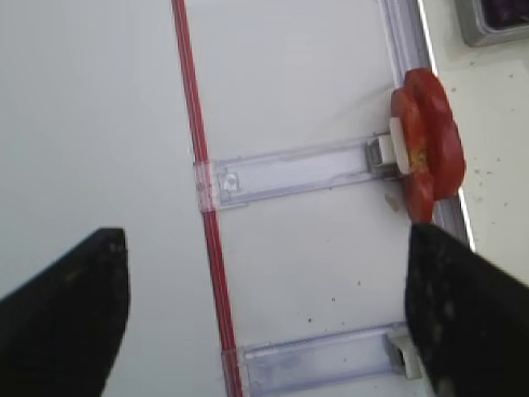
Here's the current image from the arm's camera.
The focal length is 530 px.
To grasp the thin red strip at (223, 311), the jaws have to slide left.
Viewed through the wrist-mounted camera, the thin red strip at (223, 311) is displaced vertically from the gripper's boresight by 19.3 centimeters down.
Counting only the direction the gripper points, the thin red strip at (223, 311) is ahead of the jaw tips by 22.0 centimeters.
